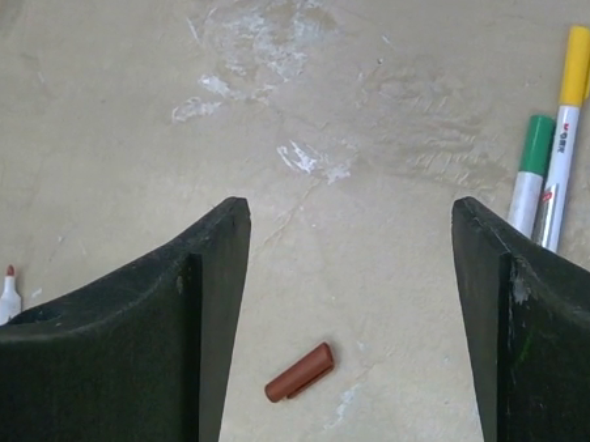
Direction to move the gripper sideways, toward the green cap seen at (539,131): right.
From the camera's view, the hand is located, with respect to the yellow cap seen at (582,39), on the left.
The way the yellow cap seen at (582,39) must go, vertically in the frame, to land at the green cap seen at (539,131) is down.
